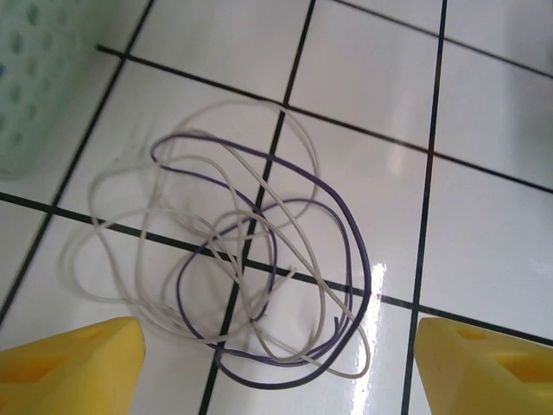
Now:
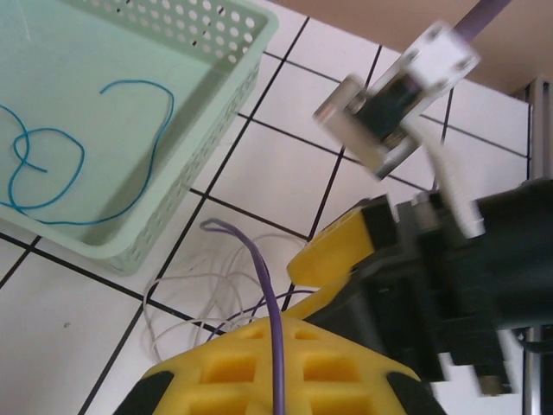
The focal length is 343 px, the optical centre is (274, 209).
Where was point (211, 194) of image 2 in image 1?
[133, 53]
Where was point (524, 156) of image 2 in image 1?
out of view
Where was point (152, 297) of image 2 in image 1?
[62, 206]
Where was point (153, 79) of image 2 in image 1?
out of view
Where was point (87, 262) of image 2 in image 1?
out of view
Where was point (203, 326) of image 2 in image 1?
[145, 235]
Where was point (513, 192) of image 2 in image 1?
moved
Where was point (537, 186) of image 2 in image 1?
moved
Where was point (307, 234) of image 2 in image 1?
[278, 98]
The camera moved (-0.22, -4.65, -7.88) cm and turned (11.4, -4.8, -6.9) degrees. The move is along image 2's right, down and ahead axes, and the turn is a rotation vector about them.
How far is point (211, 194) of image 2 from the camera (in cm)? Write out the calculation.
Same point in image 1: (133, 53)
Lens distortion: small
Without the rotation = (133, 53) rotated by (-11.4, 4.8, 6.9) degrees = (188, 120)
Parallax in y = 120 - 194 = -74 px
Pixels from centre = 120 - 209 = -89 px
Depth = (focal length · move down - pixels from centre · move ahead) / parallax = (343 · (-4.65) - (-89) · (-7.88)) / (-74) = (-1594.95 - 701.32) / (-74) = -2296.27 / (-74) = 31.0 cm
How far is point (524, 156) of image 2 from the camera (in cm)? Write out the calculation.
Same point in image 1: out of view, so can't triangulate
Depth by eye ≈ 38.6 cm
